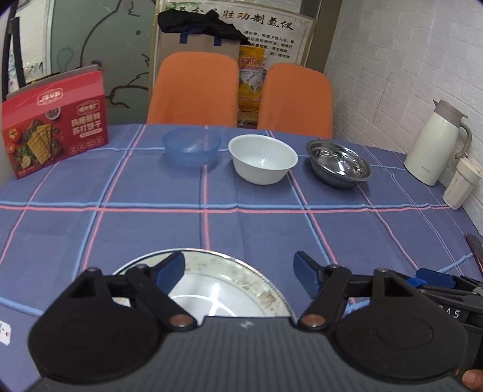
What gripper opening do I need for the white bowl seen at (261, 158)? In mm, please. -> approximately 108 millimeters
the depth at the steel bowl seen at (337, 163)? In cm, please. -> approximately 44.0 centimeters
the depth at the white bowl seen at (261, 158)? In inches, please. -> approximately 16.2 inches
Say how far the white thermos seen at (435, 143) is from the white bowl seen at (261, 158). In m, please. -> approximately 0.520 meters
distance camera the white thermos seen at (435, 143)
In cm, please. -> approximately 46.4 centimeters
